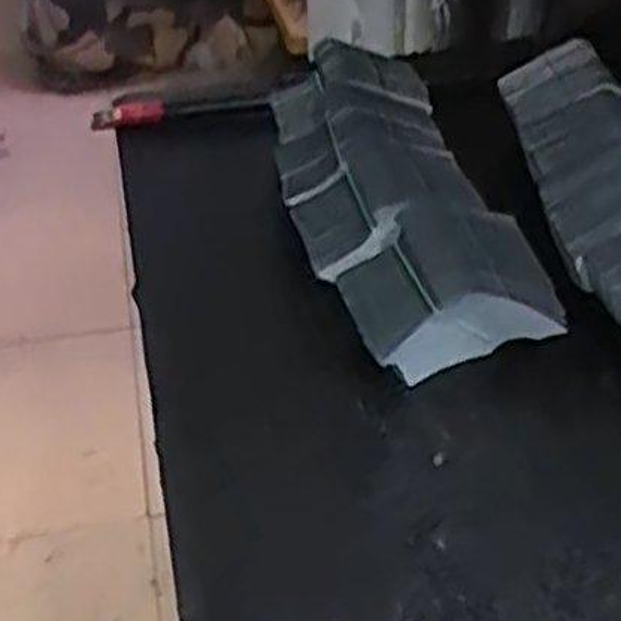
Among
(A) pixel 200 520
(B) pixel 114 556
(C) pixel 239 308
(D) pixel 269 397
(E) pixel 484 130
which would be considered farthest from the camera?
(B) pixel 114 556

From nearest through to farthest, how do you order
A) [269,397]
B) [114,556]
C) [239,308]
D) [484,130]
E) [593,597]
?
[593,597] < [269,397] < [239,308] < [484,130] < [114,556]

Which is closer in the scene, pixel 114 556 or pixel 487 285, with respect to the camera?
pixel 487 285

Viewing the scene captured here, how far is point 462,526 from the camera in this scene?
69.4 centimetres

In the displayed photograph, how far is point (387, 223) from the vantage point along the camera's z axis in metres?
0.833

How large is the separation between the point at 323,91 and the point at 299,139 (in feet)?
0.189

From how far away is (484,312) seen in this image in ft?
2.562

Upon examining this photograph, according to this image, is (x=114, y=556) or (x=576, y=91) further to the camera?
(x=114, y=556)

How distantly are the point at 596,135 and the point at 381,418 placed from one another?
35.5cm

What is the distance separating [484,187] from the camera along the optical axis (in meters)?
1.408

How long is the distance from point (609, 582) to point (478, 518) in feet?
0.311

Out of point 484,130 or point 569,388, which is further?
point 484,130

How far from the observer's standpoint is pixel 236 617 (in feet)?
2.140

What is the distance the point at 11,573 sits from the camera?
5.264 ft

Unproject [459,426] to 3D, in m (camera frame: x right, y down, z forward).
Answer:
(0.108, 0.084, 0.767)

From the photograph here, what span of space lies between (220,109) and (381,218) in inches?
13.31

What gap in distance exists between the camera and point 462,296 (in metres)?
0.762

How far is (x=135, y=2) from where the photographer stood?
2.691m

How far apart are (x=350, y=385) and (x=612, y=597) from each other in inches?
9.74

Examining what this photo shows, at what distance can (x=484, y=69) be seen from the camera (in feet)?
4.325

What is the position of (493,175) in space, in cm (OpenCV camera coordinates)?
(24.5, -18.1, 140.4)

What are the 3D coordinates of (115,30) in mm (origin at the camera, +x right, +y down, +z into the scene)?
(-480, -693, 2647)

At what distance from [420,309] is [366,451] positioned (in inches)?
4.51
